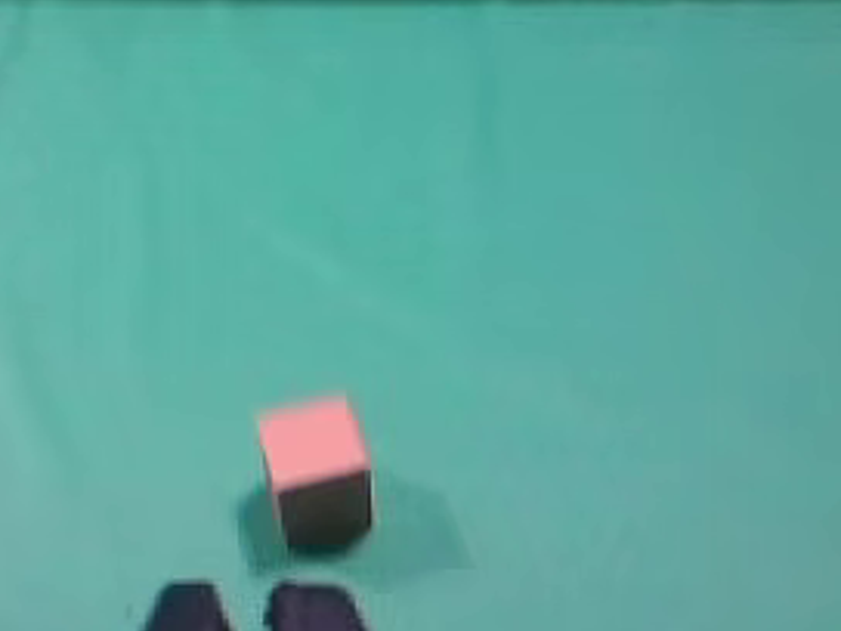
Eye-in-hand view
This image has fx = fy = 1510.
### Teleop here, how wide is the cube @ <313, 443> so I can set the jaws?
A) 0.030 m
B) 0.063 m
A)

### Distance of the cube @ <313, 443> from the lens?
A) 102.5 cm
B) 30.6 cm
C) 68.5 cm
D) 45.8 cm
D)

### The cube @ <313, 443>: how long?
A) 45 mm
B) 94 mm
A)

